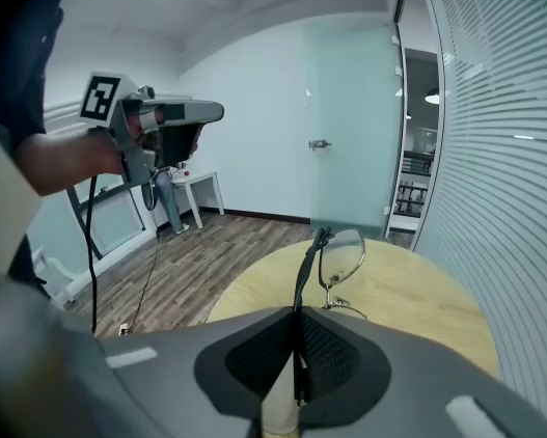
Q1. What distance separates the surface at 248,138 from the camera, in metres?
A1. 1.926 metres.

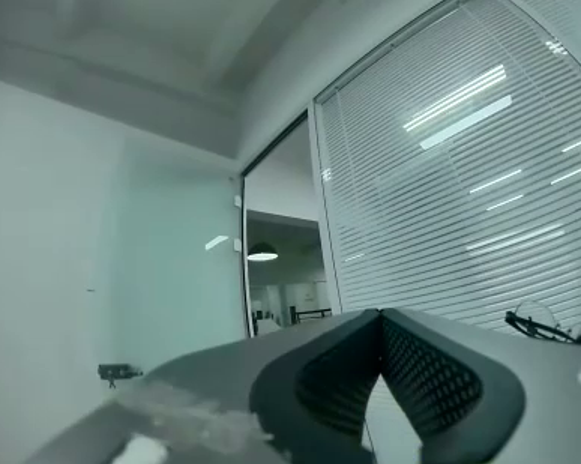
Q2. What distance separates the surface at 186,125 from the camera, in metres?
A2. 1.783 metres.

